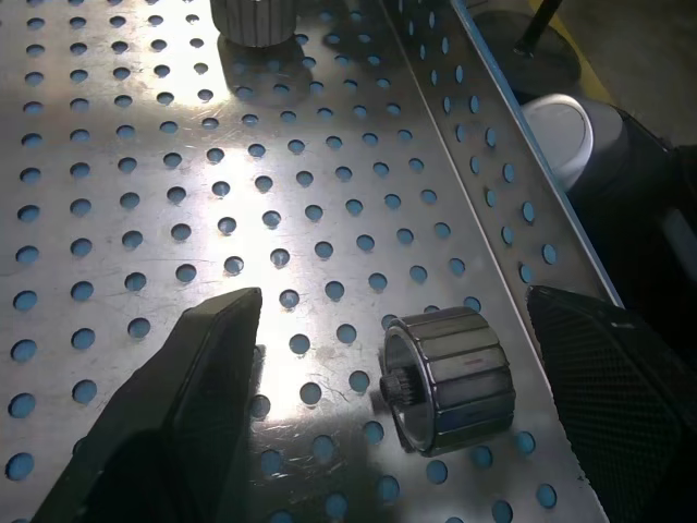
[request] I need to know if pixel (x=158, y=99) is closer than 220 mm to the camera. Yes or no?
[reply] yes
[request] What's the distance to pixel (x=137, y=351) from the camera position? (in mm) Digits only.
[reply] 118
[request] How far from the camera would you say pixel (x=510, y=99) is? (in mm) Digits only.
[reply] 139
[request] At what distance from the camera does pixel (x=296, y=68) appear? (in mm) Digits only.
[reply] 178
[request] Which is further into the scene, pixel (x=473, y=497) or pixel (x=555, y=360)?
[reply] pixel (x=473, y=497)
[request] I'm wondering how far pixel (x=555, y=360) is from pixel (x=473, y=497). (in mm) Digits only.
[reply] 52
